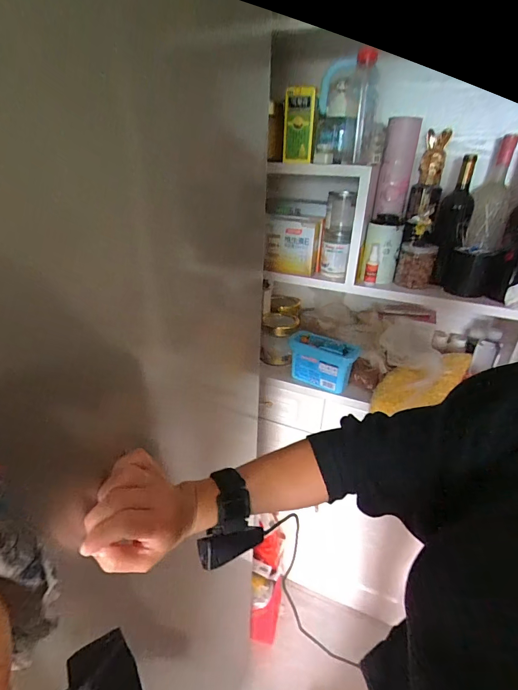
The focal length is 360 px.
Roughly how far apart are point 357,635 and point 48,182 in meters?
1.566

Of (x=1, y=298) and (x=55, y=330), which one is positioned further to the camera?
(x=55, y=330)

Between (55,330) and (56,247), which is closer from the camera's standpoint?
(56,247)

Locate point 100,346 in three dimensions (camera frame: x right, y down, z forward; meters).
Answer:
(-0.524, 0.005, 1.186)

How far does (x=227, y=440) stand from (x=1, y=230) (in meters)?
0.856

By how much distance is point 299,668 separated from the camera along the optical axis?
1123mm

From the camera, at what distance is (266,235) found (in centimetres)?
94.4

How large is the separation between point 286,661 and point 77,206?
145.4 cm

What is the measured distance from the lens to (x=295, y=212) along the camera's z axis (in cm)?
95.7

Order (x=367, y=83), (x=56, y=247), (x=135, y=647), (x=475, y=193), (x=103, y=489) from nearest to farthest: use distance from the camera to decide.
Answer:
(x=103, y=489)
(x=367, y=83)
(x=475, y=193)
(x=56, y=247)
(x=135, y=647)

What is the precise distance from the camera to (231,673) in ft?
3.605

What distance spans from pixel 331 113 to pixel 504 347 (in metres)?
0.674

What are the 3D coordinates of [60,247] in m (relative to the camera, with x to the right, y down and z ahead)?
(-0.529, -0.259, 0.959)

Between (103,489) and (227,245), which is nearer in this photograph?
(103,489)

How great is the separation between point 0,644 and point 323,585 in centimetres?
142.1

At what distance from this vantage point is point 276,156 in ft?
3.509

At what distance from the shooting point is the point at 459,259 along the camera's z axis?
84.1 cm

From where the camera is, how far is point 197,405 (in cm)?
113.7

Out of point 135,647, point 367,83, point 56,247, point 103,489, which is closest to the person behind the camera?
point 103,489

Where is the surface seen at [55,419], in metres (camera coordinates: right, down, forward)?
(-0.643, 0.235, 1.134)

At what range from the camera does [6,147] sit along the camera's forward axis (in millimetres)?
702

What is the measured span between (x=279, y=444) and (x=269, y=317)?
1.242ft

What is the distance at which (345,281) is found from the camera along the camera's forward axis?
2.923ft
